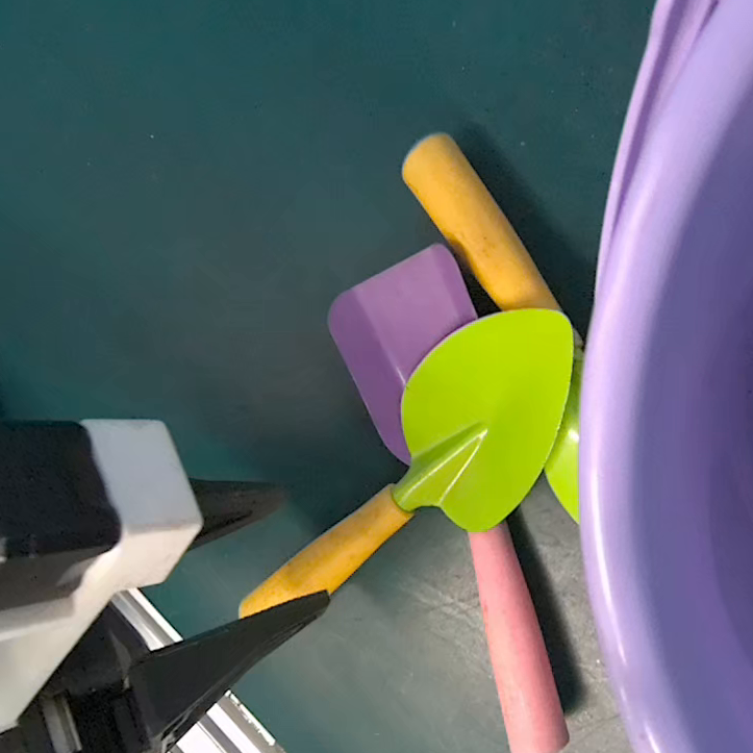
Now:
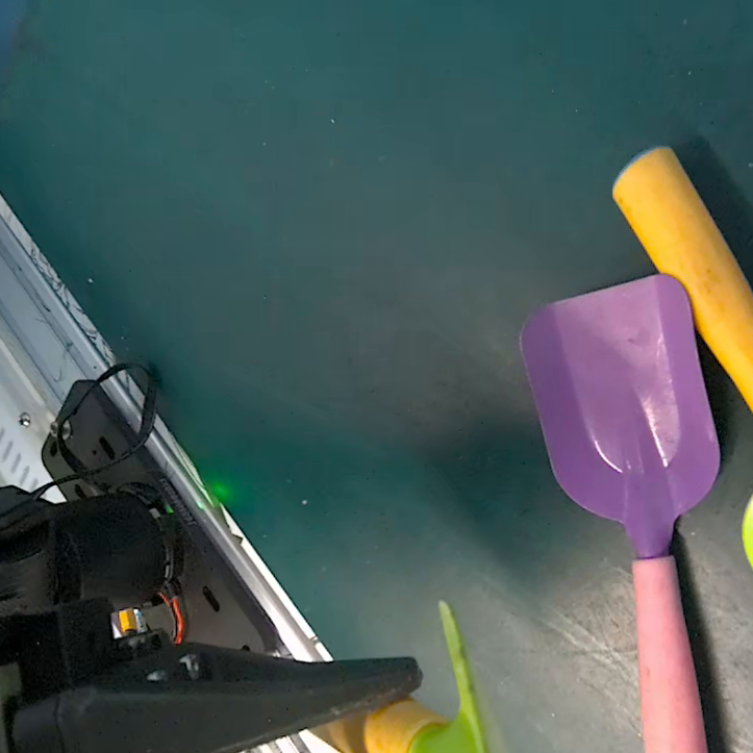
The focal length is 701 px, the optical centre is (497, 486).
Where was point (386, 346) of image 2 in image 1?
[222, 344]
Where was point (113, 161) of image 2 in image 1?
out of view
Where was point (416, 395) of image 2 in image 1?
[254, 387]
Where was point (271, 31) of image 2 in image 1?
[85, 58]
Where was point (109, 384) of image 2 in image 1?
out of view
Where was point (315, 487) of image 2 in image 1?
hidden
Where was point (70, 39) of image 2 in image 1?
out of view
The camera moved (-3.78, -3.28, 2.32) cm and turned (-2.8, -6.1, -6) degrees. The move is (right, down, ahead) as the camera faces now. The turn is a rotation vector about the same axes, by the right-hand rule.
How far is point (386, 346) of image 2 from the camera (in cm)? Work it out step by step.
In image 1: (222, 344)
Lens distortion: small, but non-square pixels can throw off triangulation
Depth ≈ 33.2 cm
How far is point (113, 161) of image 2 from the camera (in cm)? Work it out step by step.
In image 1: out of view, so can't triangulate
Depth ≈ 40.1 cm
